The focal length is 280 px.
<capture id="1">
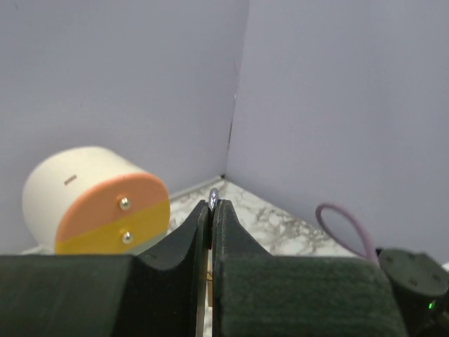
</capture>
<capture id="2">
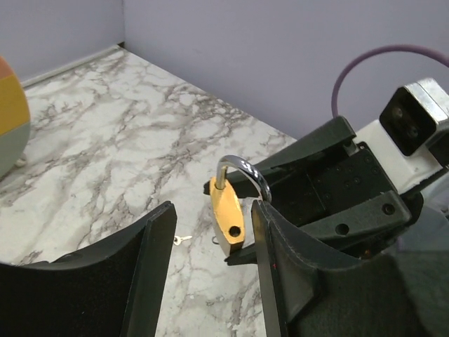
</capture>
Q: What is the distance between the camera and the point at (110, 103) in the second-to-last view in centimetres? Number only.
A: 64.2
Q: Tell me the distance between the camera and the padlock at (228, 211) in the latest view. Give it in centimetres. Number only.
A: 17.3
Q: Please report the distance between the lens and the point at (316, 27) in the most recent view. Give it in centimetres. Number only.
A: 59.7
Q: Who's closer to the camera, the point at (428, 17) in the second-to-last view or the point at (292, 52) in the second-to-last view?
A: point at (428, 17) in the second-to-last view
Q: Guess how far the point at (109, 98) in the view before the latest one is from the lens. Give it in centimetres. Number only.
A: 63.8
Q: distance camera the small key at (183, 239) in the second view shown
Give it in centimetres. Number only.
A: 47.2
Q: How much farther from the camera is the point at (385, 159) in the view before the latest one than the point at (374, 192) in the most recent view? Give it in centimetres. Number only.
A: 51.7
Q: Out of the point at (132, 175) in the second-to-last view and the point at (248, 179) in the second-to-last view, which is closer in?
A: point at (132, 175) in the second-to-last view
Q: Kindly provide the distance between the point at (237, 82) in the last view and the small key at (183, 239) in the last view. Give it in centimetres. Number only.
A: 48.1
